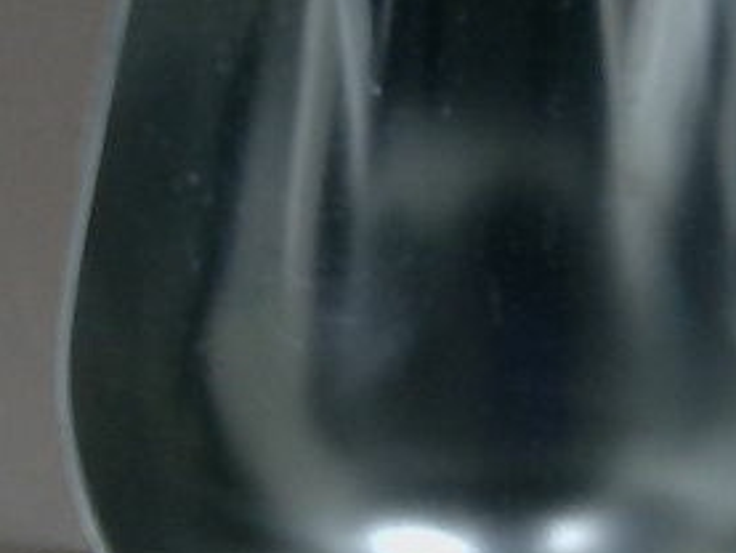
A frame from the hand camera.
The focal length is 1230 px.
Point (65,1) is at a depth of 0.337 metres.
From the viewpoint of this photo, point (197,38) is 0.158 metres away.
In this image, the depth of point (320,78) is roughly 0.154 metres.
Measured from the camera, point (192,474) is 0.144 metres away.
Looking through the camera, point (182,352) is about 0.149 metres away.
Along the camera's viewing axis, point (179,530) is 0.141 metres out.
